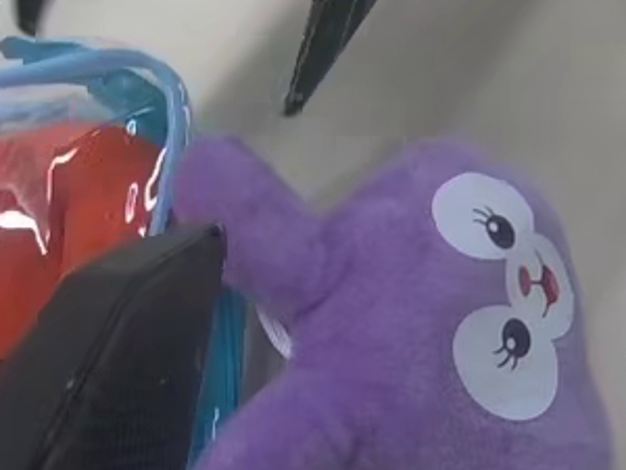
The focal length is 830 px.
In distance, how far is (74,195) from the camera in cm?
19.5

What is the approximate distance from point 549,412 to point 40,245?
11.6 centimetres

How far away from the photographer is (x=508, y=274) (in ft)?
0.59

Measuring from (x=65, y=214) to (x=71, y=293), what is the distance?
0.12m

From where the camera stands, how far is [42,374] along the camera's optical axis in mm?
69

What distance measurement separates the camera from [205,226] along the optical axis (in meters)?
0.10

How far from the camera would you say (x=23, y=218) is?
0.20m

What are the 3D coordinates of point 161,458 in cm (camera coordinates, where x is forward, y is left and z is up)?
(8.2, 1.4, -2.1)

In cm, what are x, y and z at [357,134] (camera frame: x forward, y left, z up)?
(21.2, -1.2, 2.6)

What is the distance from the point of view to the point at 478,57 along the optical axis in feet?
0.74

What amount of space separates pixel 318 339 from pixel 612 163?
0.290 feet

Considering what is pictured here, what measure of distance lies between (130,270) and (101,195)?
4.53 inches

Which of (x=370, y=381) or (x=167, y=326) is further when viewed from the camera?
(x=370, y=381)

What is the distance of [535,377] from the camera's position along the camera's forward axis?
0.17 m

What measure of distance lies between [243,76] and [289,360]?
0.300 ft

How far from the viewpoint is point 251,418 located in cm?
16.6

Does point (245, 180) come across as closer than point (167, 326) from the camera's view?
No

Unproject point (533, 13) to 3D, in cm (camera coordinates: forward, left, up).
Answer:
(23.1, -6.4, 6.5)

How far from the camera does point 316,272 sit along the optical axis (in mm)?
178

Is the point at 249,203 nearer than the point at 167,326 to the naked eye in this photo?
No

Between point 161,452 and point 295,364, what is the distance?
0.302 feet
